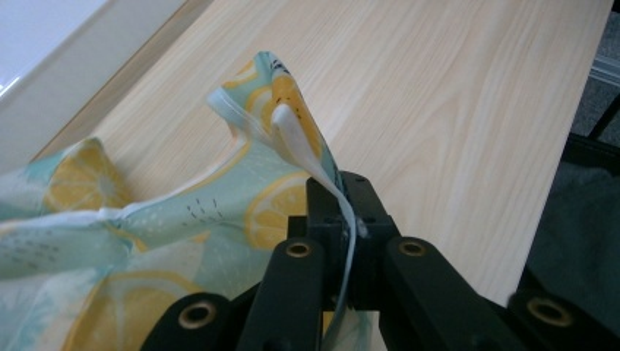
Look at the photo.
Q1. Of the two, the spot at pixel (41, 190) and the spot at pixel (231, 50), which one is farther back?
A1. the spot at pixel (231, 50)

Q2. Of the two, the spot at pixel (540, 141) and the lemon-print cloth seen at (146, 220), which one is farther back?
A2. the spot at pixel (540, 141)

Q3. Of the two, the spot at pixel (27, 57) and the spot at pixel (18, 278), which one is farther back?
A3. the spot at pixel (27, 57)

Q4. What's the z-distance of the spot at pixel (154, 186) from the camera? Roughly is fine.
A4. 6 inches

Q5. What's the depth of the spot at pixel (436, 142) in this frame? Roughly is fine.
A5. 7 inches

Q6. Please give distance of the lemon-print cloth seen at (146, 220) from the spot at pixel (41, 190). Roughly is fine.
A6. 2 inches

